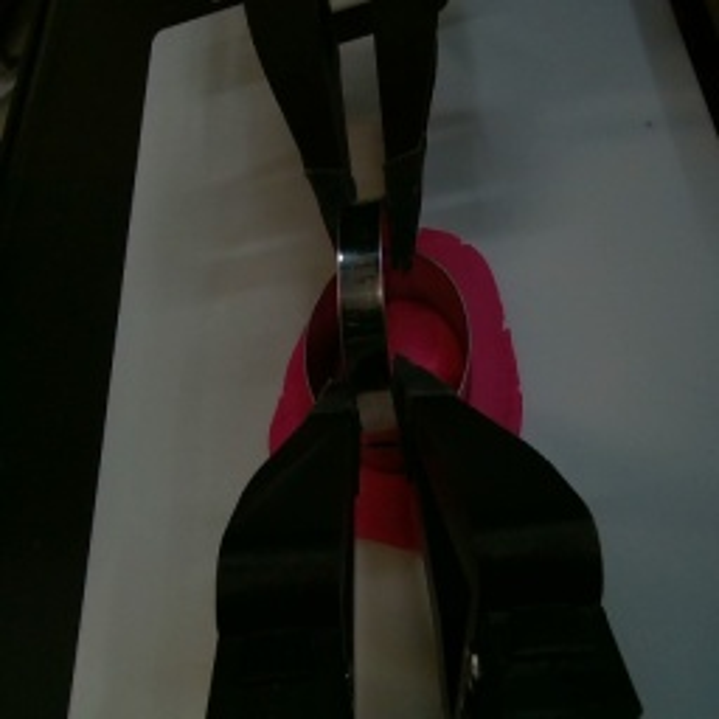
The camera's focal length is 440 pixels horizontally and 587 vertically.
Estimate depth: pixel (470, 520). Use inches. No need to be exact.

About 3 inches.

What's the depth of pixel (484, 476) in this frame (inches)? No need to be exact.

It's about 3 inches away.

i need the depth for pixel (338, 462)
Use inches. No need to be exact.

It's roughly 4 inches from the lens.

How far away from the viewer does pixel (223, 602) sit (inches)? No need to be exact.

About 3 inches.

How far is pixel (332, 537) from where the picture was taken (inches)? No need to be exact.

I'd estimate 3 inches.

what is distance of pixel (265, 509) to the camera
Use inches. No need to be exact.

Close to 3 inches.

Give the 3D distance separating pixel (332, 537) and pixel (338, 462). Use inches. No need to be exact.

Estimated: 1 inch.

